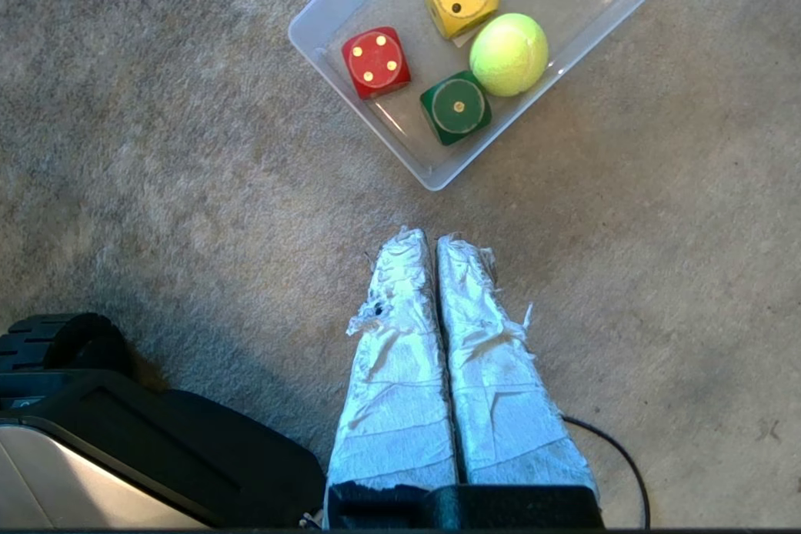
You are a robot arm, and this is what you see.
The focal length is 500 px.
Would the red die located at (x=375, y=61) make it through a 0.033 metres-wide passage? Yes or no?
No
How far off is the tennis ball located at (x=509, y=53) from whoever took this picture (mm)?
402 millimetres
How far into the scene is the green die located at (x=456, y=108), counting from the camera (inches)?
16.6 inches
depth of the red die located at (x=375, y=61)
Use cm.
41.5 centimetres
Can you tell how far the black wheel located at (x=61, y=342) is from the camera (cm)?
43.8 centimetres
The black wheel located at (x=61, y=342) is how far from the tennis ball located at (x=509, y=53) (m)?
0.460 metres
